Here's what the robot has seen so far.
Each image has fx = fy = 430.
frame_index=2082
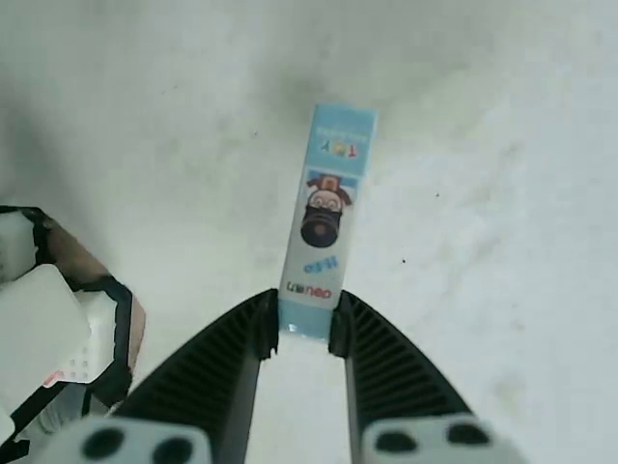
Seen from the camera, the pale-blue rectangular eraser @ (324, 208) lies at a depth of 12.4 cm.
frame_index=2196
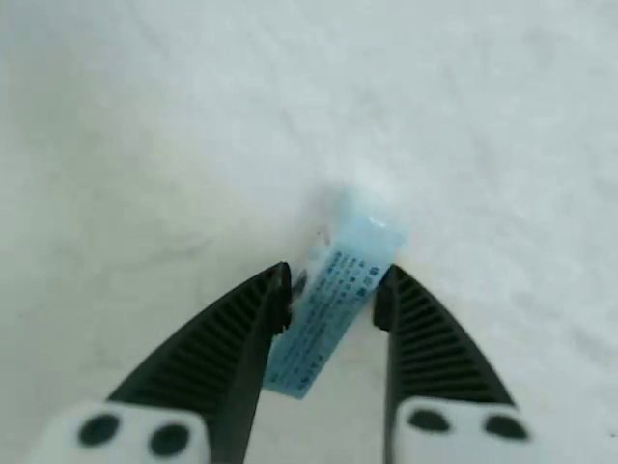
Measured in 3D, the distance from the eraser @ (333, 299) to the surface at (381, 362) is 4.0 cm.
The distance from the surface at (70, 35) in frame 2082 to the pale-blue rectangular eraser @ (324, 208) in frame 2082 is 13.5 cm.
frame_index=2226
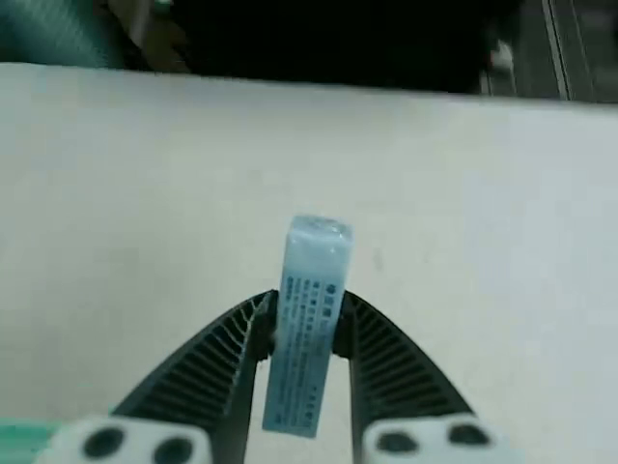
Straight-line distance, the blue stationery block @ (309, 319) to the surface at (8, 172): 43.7 cm.
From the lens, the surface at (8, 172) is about 42.8 cm away.
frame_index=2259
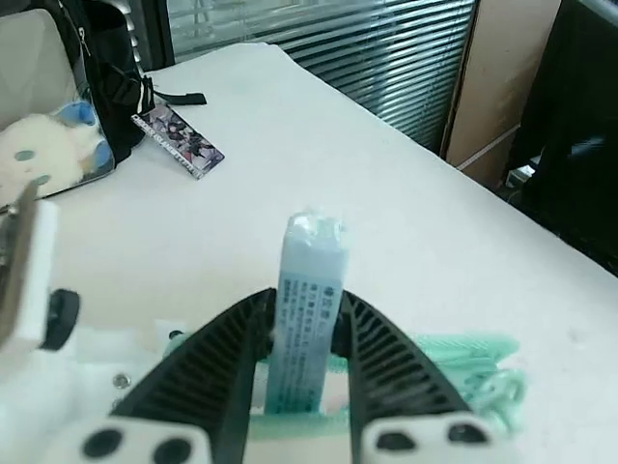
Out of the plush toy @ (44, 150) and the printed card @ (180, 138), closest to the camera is the plush toy.
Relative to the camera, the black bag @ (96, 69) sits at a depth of 42.8 cm.
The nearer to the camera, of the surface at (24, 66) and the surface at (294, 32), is the surface at (24, 66).
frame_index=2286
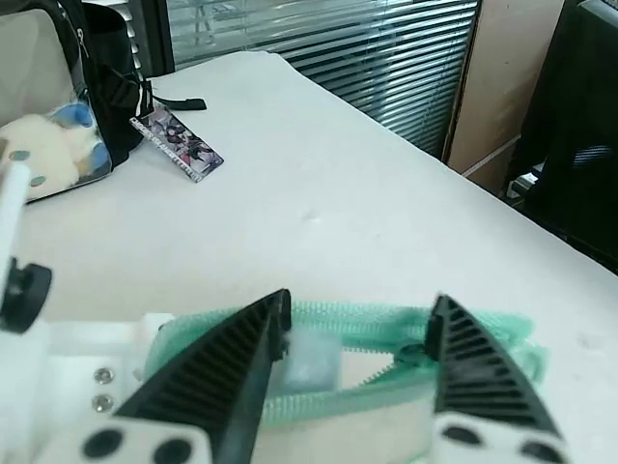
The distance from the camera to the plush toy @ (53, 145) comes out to 41.1 cm.
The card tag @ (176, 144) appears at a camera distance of 50.1 cm.
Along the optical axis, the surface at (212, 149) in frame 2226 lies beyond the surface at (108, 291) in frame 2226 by 6.4 cm.
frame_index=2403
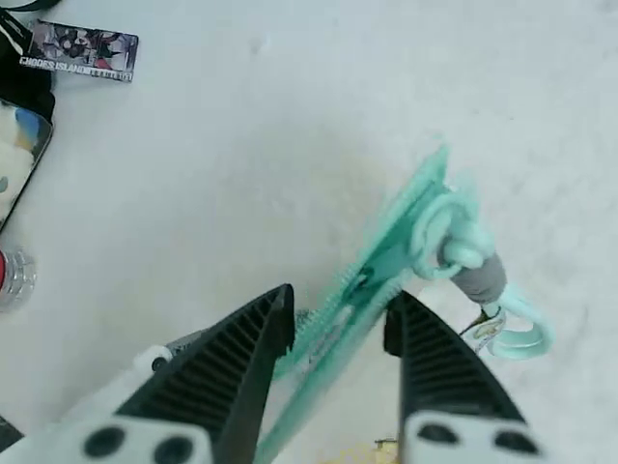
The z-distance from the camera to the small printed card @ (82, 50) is 43.0 cm.
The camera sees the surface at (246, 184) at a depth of 38.2 cm.
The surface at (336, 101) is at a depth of 37.7 cm.
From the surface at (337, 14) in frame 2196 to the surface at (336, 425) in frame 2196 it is 13.8 cm.
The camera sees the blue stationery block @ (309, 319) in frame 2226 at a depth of 12.4 cm.
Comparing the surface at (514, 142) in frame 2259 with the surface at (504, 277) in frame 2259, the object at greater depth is the surface at (514, 142) in frame 2259.
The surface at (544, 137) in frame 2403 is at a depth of 32.1 cm.
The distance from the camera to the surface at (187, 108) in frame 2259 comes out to 60.7 cm.
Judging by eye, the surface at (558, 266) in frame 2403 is 30.0 cm from the camera.
